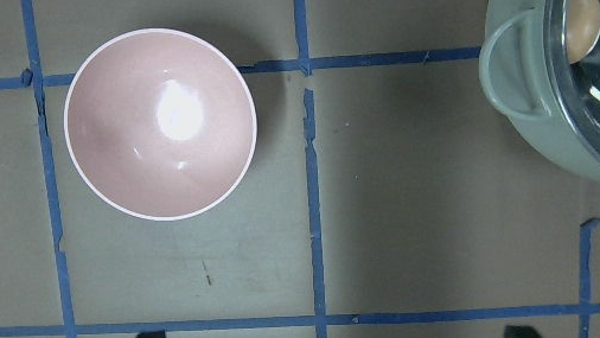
- If the image were rotated a full 360 degrees, which side would the egg at <585, 8> be on, right or left?
- right
- Does the left half of the photo contain less or more of the pink bowl at <160, 120> than the right half?
- more
